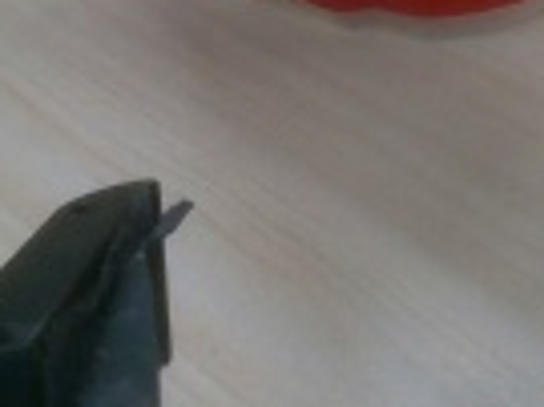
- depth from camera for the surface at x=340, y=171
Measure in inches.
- 6.7 inches.
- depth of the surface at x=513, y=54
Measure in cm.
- 18.1 centimetres.
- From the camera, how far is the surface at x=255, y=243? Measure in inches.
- 6.5 inches.
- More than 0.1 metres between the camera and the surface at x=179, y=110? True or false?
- True.
